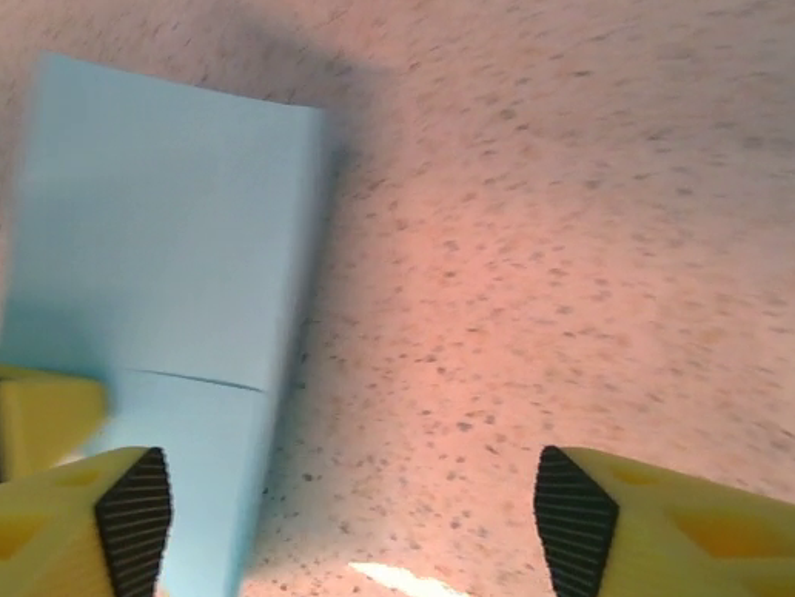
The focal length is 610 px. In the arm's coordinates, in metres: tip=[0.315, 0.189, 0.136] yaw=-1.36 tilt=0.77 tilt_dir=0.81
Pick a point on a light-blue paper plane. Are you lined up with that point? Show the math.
Light-blue paper plane: pixel (173, 201)
Going straight down, the gripper lands at: (536, 403)
Error right in the picture ≈ -0.103 m
Error up in the picture ≈ 0.070 m
Picture right, in the arm's axes = (cos(yaw), sin(yaw)) = (cos(-1.36), sin(-1.36)) = (0.209, -0.978)
Picture up, in the arm's axes = (-sin(yaw), cos(yaw)) = (0.978, 0.209)
Move = error right × picture right + error up × picture up = -0.103 × (0.209, -0.978) + 0.070 × (0.978, 0.209) = (0.047, 0.115) m
New position = tip + move = (0.315, 0.189) + (0.047, 0.115) = (0.362, 0.304) m
Distance to move = √(0.047² + 0.115²) = 0.124 m
Lined up (within 0.02 m)? 0.124 ≥ 0.02, so no
